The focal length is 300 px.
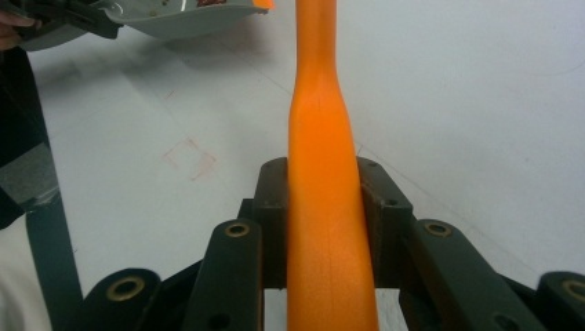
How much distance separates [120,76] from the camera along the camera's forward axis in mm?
335

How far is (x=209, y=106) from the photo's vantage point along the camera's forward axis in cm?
27.2

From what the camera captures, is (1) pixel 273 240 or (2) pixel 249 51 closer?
(1) pixel 273 240

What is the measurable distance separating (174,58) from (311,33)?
270 mm

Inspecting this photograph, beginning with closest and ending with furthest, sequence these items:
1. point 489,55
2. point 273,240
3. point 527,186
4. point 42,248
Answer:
point 273,240, point 527,186, point 489,55, point 42,248

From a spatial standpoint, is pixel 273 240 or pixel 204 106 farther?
pixel 204 106

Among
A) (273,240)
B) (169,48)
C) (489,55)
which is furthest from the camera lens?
(169,48)

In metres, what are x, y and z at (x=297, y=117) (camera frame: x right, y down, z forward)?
(0.002, -0.017, 0.108)

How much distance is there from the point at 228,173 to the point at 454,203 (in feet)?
0.491

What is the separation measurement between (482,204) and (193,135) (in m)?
0.213

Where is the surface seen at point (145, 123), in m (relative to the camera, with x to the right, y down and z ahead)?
(-0.134, -0.038, 0.274)

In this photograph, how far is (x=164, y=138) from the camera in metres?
0.257

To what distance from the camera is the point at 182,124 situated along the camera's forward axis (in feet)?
0.865

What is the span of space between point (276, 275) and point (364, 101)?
7.46 inches

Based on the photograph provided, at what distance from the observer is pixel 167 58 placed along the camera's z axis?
341 mm

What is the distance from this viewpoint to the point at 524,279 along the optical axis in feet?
0.474

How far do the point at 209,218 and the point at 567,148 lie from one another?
22.9 centimetres

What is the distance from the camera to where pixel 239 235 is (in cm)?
6.9

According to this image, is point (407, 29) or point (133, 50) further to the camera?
point (133, 50)

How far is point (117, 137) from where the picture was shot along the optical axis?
0.884 feet

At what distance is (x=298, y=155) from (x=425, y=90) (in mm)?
181

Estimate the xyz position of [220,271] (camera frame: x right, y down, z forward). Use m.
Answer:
(-0.014, 0.020, 0.057)

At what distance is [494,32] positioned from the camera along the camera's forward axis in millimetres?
262
